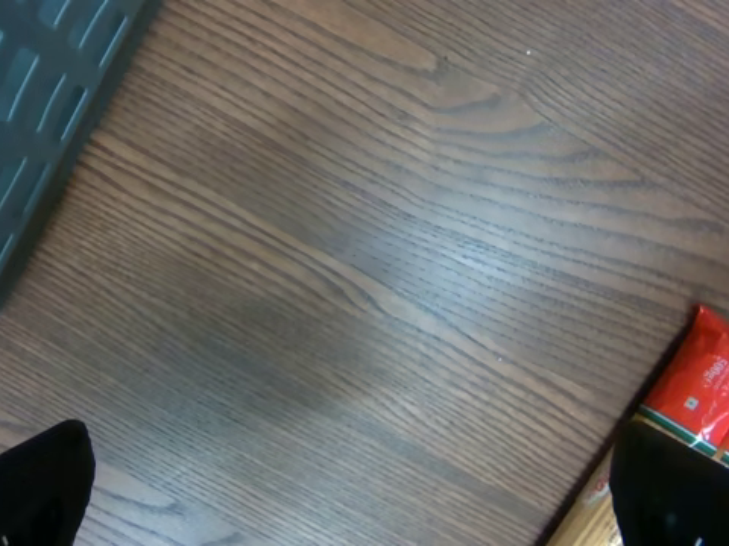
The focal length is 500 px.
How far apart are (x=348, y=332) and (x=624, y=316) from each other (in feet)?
0.52

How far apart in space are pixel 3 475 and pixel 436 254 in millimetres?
229

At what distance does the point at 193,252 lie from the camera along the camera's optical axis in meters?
0.27

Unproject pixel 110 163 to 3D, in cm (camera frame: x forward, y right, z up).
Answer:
(25.9, -13.7, 5.9)

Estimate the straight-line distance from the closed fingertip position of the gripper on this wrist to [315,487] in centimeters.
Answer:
20.4

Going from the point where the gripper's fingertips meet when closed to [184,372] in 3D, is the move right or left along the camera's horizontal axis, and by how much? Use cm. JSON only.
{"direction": "left", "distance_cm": 9.5}

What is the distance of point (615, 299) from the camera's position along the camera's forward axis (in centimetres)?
28.4

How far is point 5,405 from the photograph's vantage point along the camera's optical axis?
262 millimetres

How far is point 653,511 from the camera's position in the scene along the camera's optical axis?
0.270ft

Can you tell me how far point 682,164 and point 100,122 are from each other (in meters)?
0.32

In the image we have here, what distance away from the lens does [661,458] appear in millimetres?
80

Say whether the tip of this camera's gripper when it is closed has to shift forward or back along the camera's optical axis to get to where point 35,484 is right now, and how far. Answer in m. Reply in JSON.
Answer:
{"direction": "back", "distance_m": 0.021}

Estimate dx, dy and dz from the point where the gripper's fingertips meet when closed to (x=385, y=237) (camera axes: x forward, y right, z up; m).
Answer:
(0.177, 0.016, 0.054)

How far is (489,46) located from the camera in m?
0.27

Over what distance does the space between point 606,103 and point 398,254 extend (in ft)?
0.47

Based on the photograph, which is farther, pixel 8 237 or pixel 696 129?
pixel 696 129

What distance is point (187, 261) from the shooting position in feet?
0.87

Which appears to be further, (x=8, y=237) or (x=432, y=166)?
(x=432, y=166)

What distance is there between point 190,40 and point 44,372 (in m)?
0.20

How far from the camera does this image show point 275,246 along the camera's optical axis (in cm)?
26.9

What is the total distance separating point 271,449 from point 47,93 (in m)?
0.20

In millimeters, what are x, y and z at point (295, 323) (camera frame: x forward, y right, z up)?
(272, -38, -28)

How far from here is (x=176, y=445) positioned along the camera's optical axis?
27.0 centimetres

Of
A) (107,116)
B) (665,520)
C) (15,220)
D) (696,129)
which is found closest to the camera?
(665,520)

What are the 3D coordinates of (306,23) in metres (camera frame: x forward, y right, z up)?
(0.263, -0.032, 0.134)

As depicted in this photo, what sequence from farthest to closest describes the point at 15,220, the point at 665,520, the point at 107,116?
the point at 107,116 > the point at 15,220 > the point at 665,520
